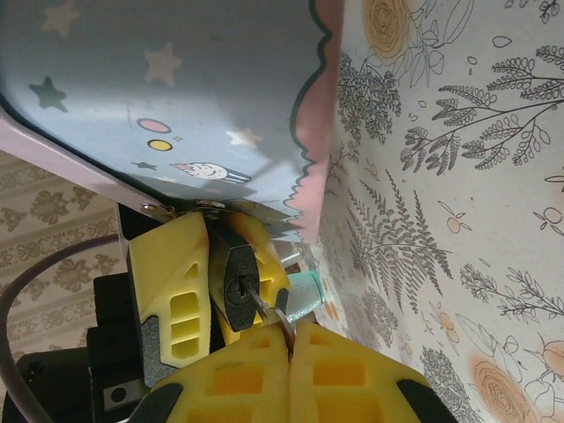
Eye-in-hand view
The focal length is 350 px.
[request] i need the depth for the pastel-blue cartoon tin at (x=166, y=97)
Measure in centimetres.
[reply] Close to 5.8 cm.
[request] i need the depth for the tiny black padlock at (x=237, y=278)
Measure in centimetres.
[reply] Close to 11.5 cm.
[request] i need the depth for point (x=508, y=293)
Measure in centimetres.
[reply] Close to 14.0 cm.
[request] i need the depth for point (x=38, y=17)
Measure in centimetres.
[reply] Close to 5.2 cm.
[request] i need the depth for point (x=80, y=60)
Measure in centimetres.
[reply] Close to 5.6 cm.
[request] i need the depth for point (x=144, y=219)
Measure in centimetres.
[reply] Close to 19.4 cm.
